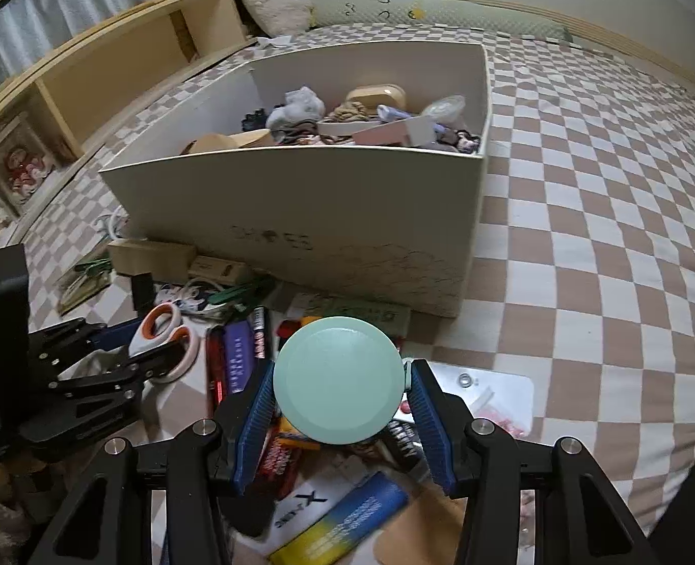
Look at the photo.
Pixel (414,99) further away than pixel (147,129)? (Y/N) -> Y.
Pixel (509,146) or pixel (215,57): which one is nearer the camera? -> Pixel (509,146).
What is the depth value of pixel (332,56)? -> Around 30.3 cm.
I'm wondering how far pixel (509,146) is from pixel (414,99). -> Around 12.2 cm.
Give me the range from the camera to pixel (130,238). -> Around 27.7 cm.
